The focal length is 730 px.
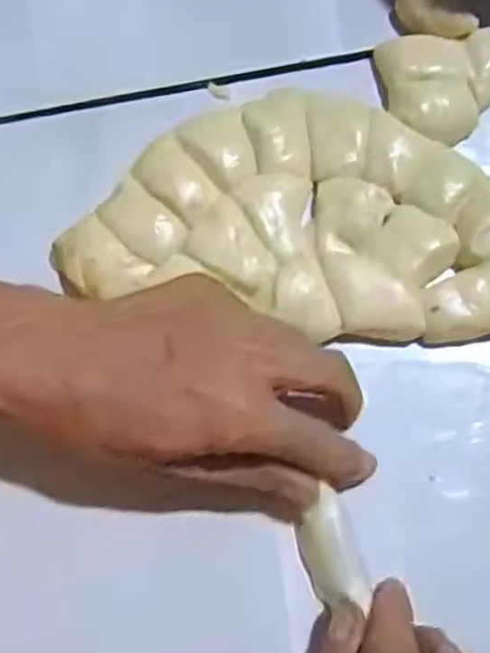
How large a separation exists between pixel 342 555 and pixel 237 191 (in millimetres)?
177

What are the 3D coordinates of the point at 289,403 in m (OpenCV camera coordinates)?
(0.019, 0.031, 0.300)

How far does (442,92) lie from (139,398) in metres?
0.227

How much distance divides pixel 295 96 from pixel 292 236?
78 mm

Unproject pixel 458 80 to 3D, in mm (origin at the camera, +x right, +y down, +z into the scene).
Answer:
(114, -131, 371)

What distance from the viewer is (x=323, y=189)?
365 mm

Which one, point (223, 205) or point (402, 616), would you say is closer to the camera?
point (402, 616)

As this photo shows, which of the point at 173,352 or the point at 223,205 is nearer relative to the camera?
the point at 173,352

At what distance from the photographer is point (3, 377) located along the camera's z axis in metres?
0.282

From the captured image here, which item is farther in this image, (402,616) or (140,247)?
(140,247)

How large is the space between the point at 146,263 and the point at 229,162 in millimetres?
65

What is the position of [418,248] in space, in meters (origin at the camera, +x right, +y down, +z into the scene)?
(0.085, -0.038, 0.350)

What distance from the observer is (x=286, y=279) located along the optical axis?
35.0 cm

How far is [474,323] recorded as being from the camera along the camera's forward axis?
0.342 meters

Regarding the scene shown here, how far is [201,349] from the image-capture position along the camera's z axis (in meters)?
0.281

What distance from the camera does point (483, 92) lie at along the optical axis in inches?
14.61

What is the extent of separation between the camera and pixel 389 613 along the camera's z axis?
0.306 meters

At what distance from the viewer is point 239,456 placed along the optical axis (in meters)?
0.297

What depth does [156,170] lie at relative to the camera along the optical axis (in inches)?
14.20

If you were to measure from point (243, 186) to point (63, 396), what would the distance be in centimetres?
14.1

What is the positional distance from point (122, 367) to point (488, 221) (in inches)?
7.52
